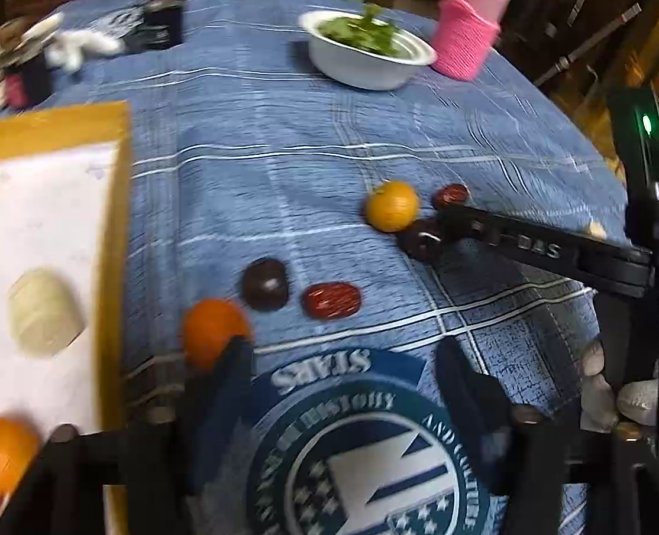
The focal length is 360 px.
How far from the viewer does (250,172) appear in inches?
9.24

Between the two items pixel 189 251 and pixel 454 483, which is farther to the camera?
pixel 189 251

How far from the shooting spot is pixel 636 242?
0.116 meters

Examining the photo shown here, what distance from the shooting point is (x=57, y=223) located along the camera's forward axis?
7.15 inches

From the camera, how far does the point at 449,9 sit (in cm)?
35.3

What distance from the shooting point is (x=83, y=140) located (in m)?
0.207

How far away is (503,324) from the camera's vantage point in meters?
0.210

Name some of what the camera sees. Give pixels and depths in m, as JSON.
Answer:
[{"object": "red date", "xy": [331, 300], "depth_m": 0.181}, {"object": "dark plum", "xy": [264, 284], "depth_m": 0.174}, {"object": "yellow-rimmed tray", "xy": [112, 216], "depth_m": 0.159}, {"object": "tabletop", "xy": [287, 133], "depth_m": 0.267}]

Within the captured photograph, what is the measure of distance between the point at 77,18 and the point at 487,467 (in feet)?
2.169

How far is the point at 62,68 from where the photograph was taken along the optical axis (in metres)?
0.266

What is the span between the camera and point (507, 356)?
19.6 centimetres

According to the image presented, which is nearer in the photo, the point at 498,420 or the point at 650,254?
the point at 498,420

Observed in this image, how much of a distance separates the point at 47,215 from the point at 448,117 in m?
0.369

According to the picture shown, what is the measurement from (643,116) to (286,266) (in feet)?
0.632

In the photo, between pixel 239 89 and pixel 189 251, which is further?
pixel 239 89

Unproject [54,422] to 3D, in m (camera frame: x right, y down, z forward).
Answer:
(-0.130, 0.075, 0.123)

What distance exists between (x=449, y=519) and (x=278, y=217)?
0.194 metres

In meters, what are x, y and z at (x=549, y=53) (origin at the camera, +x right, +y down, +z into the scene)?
(1.847, -1.779, 2.244)
